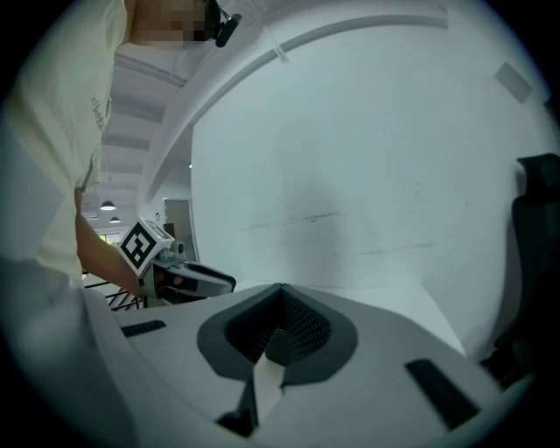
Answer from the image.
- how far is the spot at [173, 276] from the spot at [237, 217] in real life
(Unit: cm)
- I get 55.9 centimetres.
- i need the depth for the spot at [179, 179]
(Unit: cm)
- Roughly 362.7 centimetres.
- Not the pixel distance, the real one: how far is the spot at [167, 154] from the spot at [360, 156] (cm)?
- Around 204.8 centimetres, point to point.
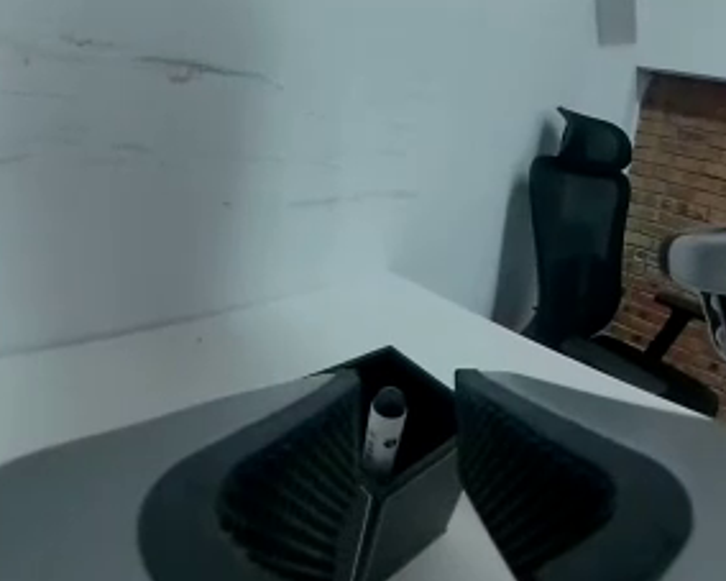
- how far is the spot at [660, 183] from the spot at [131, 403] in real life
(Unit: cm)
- I get 173.5 centimetres.
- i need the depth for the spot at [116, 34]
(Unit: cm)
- Roughly 26.7 centimetres.
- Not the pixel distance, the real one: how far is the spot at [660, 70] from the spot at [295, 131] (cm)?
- Around 140.9 centimetres, point to point.
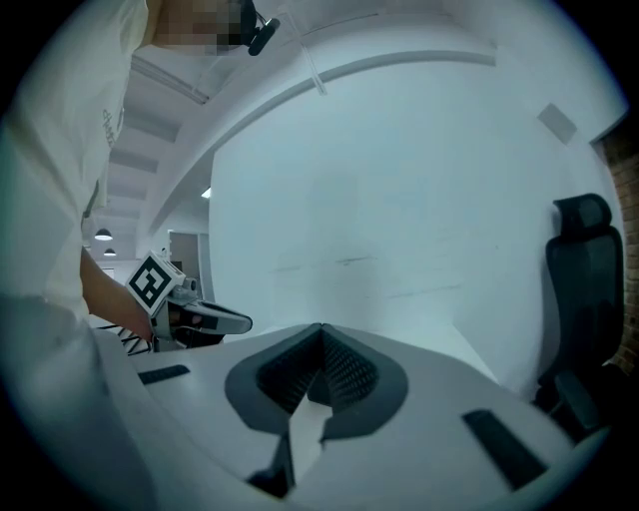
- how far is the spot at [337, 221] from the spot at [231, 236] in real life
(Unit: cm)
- I get 68.1 centimetres.
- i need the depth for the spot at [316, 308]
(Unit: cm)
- Roughly 62.5 centimetres.
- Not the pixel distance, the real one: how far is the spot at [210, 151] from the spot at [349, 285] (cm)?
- Around 154.8 centimetres, point to point.
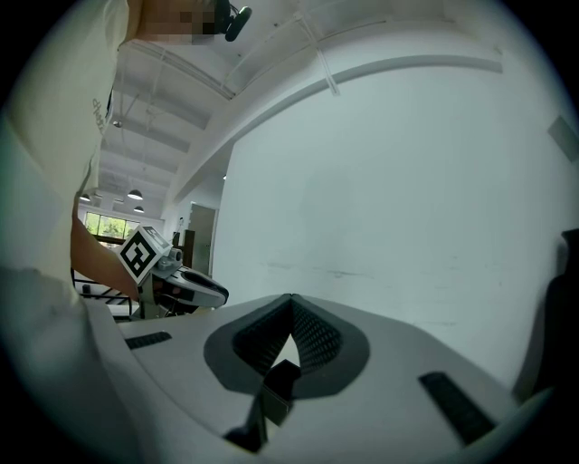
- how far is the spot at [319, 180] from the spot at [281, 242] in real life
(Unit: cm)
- I get 31.6 centimetres.
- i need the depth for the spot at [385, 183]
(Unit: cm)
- Roughly 39.8 centimetres.
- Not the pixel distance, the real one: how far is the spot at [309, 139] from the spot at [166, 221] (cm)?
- Around 553.5 centimetres, point to point.
